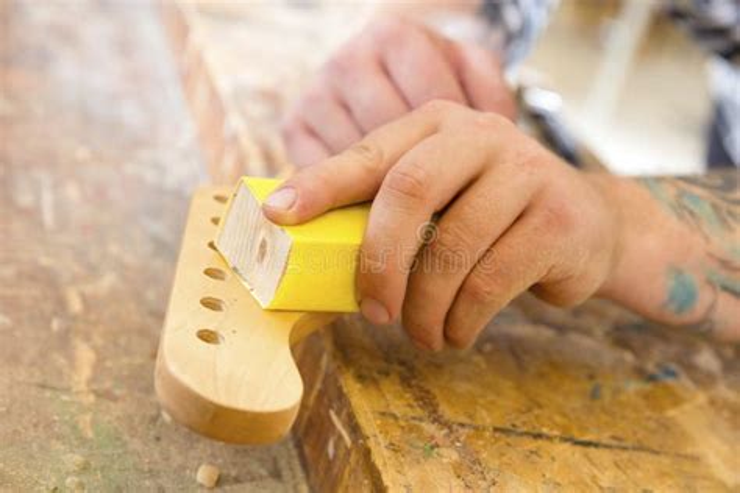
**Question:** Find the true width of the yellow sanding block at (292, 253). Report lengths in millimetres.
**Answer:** 65 millimetres

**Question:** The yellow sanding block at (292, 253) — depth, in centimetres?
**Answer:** 57.8 centimetres

